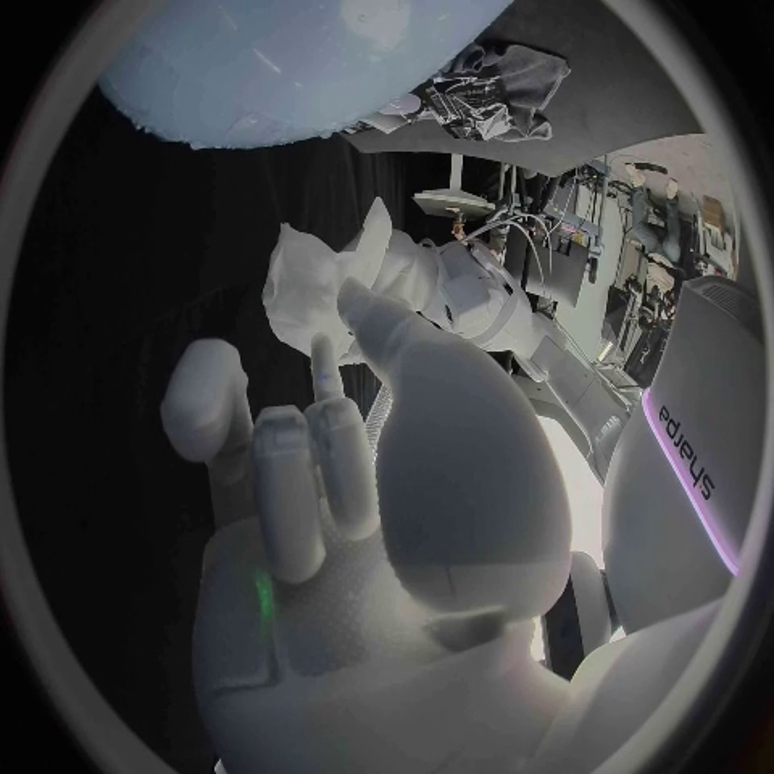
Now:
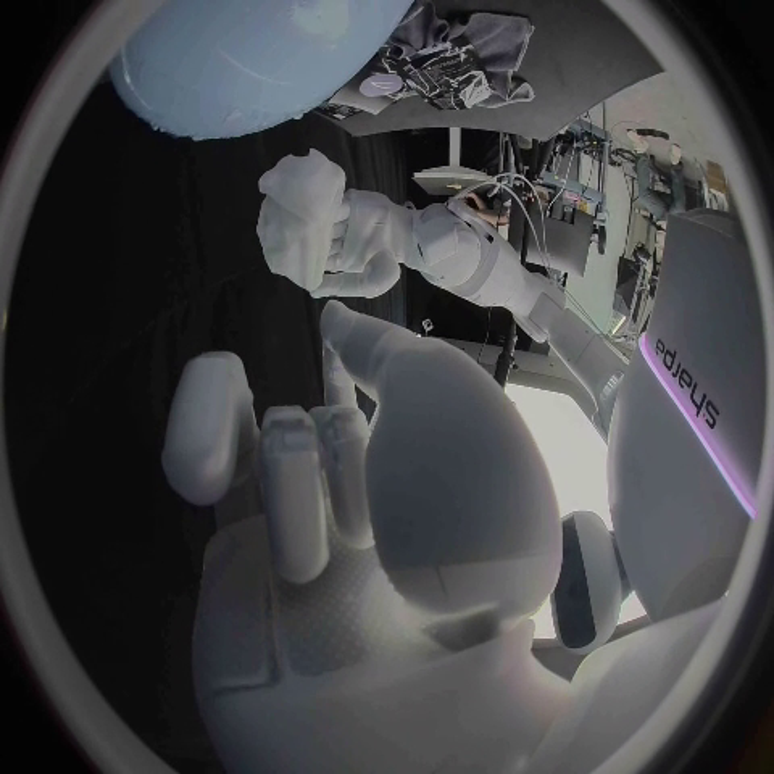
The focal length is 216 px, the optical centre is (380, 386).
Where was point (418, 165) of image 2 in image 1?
[418, 186]
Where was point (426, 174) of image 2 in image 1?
[426, 196]
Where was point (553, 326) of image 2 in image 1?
[553, 368]
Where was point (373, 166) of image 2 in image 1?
[374, 184]
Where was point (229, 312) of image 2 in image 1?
[222, 325]
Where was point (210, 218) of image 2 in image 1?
[207, 224]
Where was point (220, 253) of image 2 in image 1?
[215, 263]
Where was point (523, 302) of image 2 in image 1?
[528, 346]
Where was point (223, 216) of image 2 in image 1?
[220, 224]
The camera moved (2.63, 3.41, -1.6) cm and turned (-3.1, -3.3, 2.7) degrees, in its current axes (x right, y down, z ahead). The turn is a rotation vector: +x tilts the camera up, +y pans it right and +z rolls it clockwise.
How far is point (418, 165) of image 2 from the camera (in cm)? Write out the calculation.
Same point in image 1: (418, 186)
Lens distortion: too large to triangulate
Estimated depth ≈ 206.2 cm
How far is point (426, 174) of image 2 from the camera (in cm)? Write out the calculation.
Same point in image 1: (426, 196)
Lens distortion: too large to triangulate
Estimated depth ≈ 121.0 cm
